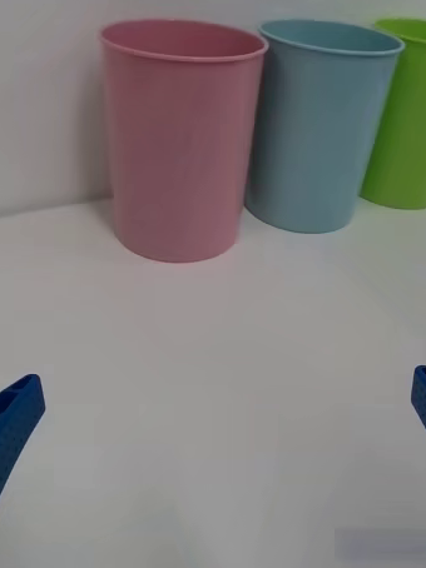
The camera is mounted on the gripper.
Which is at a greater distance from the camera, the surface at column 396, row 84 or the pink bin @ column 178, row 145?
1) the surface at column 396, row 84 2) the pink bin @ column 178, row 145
1

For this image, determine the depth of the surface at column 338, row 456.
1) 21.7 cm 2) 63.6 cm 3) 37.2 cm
3

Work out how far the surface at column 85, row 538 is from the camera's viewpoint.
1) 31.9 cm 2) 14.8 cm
1

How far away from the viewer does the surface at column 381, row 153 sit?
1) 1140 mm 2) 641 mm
2

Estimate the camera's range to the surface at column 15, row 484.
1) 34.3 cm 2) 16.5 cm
1

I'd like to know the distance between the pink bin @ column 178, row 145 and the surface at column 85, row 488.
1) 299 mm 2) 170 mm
1

